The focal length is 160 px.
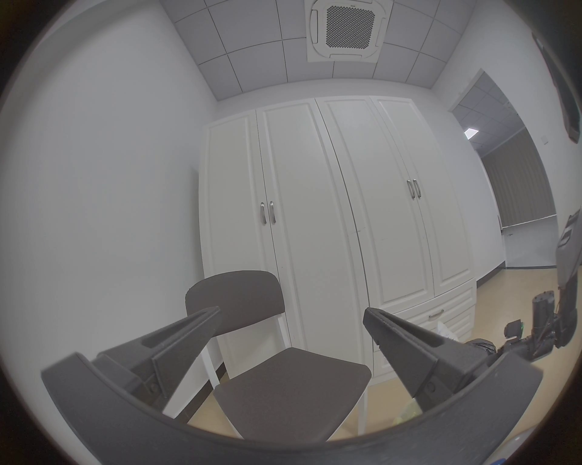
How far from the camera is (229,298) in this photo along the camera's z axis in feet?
1.651

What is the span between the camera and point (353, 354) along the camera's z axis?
0.633 m

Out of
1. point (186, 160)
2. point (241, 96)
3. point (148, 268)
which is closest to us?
point (148, 268)

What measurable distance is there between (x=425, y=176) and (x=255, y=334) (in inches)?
49.87

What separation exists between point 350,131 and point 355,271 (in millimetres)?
774

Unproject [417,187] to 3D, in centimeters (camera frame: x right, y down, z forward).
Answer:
(70.6, -25.4, 70.4)

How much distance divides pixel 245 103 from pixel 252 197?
1650 millimetres

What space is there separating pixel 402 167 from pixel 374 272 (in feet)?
1.972

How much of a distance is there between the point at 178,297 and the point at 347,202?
106.0 cm

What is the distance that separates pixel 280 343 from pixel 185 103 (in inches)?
75.74

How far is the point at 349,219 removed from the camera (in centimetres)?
72.0

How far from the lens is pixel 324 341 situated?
65.7 centimetres

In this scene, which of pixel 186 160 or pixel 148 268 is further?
pixel 186 160

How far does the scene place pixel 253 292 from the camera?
1.879 ft

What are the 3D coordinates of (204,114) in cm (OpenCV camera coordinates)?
(-91.7, -127.1, 130.6)

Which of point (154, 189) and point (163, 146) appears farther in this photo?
point (163, 146)

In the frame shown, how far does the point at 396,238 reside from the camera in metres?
0.689

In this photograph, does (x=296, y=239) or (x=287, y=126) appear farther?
(x=287, y=126)

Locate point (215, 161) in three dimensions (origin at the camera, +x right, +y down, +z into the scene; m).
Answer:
(-0.445, -0.425, 0.831)

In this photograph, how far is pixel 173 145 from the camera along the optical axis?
872 mm

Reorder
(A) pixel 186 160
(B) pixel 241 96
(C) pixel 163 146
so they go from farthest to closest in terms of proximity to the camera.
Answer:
(B) pixel 241 96
(A) pixel 186 160
(C) pixel 163 146

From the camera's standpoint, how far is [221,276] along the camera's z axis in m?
0.520

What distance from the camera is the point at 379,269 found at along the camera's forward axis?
67.8 centimetres
